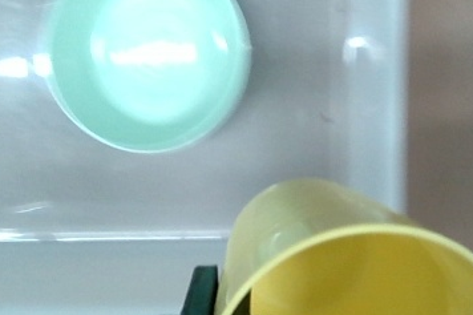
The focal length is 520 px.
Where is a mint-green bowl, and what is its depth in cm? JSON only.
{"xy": [149, 47], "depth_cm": 34.8}
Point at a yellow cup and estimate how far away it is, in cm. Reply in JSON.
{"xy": [330, 263], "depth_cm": 20.3}
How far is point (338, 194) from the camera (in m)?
0.20
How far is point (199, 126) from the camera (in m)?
0.34
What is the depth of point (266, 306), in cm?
19.6
